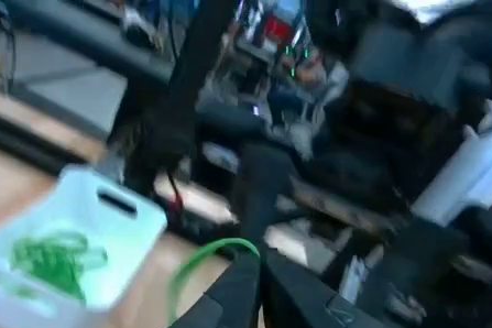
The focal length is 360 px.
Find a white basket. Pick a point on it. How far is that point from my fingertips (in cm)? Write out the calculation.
Where the fingertips would meet: pixel (260, 264), depth ≈ 11.0 cm
White basket: pixel (78, 208), depth ≈ 45.4 cm
Forward = object depth - fingertip depth = 45.4 - 11.0 = 34.4 cm
Right of the fingertips ≈ -20.0 cm
Down from the fingertips ≈ -1.0 cm
Total distance = √(forward² + right² + down²) = √(34.4² + (-20.0)² + (-1.0)²) = 39.8 cm
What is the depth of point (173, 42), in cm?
94.1
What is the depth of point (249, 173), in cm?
18.7
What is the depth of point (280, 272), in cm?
8.7
